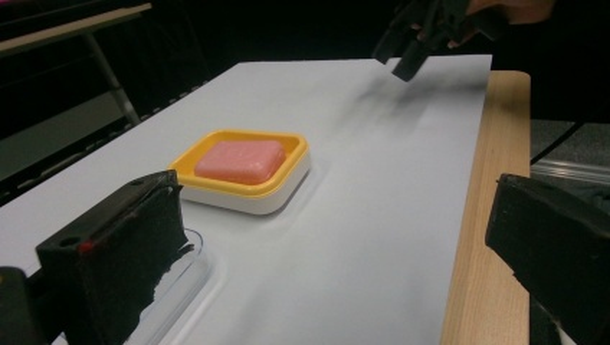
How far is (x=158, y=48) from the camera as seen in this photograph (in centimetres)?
166.2

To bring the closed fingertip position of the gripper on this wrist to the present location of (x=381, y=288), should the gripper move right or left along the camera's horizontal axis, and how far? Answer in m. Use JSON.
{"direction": "right", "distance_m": 0.041}

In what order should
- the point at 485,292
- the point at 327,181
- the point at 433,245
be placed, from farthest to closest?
the point at 327,181
the point at 433,245
the point at 485,292

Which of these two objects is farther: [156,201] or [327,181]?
[327,181]

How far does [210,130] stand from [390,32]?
11.02 inches

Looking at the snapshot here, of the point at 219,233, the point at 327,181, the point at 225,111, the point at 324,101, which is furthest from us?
the point at 225,111

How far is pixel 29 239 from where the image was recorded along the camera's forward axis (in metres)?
0.321

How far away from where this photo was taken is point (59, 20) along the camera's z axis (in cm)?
113.7

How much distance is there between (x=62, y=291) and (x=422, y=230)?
0.225 metres

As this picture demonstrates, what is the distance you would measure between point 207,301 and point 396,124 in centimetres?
27.7

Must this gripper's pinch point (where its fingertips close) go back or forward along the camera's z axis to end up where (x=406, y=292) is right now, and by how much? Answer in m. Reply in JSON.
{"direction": "forward", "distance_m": 0.087}

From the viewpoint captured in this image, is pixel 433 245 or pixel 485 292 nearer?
pixel 485 292

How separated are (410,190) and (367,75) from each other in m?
0.299

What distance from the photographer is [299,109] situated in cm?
45.4

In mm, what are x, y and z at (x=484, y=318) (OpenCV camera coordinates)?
(104, 85, 180)

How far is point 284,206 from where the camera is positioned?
289 mm

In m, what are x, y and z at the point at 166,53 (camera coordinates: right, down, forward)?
(-0.739, -0.633, 1.651)

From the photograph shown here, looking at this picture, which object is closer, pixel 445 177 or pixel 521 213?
pixel 521 213

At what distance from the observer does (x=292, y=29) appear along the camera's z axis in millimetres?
1110

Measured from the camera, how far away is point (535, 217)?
0.076m

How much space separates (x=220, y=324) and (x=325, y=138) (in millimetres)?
235

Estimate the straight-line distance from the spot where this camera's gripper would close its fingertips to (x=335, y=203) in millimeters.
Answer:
169

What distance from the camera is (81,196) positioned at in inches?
14.67

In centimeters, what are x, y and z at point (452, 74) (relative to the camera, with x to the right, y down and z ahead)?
(21.6, -14.5, 45.7)

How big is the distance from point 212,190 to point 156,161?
0.175 metres

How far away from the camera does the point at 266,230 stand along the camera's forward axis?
10.55 inches

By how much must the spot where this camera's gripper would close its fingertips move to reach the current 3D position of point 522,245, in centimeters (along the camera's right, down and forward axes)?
(4.7, 1.1, -3.3)
